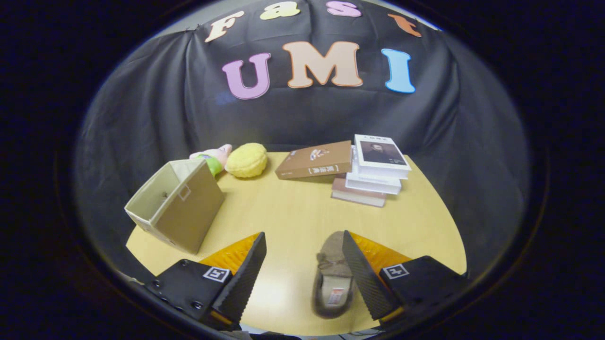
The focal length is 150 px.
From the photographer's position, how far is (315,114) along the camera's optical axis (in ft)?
2.363

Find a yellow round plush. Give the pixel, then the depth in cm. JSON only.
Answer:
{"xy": [246, 160], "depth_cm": 52.5}

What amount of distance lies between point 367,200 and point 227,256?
0.403 meters

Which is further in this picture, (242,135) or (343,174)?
(242,135)

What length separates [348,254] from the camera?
0.120 metres

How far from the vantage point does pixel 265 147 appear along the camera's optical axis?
34.32 inches

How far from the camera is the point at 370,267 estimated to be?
0.260 ft

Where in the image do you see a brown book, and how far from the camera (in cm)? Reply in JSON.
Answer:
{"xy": [315, 160], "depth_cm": 50.9}

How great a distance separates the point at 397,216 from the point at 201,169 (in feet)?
1.863

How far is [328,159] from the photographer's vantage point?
0.487 m

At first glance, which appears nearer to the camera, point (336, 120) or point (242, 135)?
point (336, 120)

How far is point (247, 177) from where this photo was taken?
570 mm

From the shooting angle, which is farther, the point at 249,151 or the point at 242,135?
the point at 242,135

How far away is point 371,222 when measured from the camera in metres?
0.371

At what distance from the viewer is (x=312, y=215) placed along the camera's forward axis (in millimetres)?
414

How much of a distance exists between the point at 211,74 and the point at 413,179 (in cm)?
123.0

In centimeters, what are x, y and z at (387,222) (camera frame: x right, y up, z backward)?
(22.0, -14.4, -36.1)

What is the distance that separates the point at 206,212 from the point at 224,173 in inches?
10.70

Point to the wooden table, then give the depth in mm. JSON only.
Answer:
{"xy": [293, 212], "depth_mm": 426}

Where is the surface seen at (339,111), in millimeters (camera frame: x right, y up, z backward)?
(163, 367, -691)
